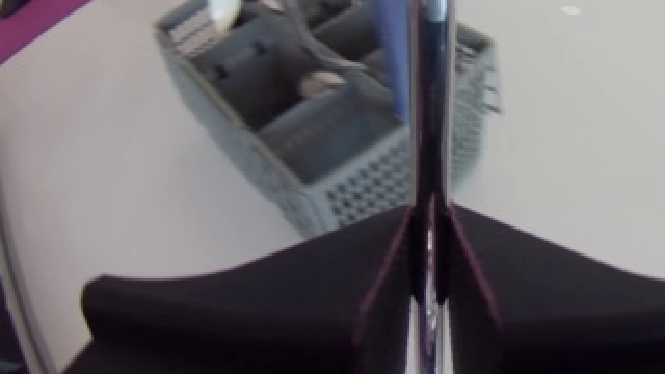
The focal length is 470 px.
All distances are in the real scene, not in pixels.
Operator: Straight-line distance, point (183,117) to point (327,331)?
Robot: 43.7 cm
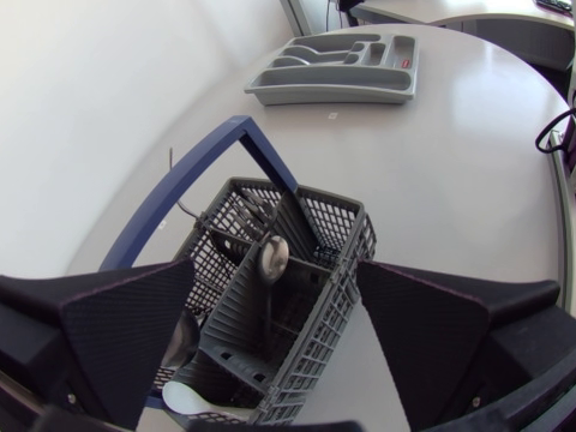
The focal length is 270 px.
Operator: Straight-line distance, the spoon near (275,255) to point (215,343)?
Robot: 9.2 cm
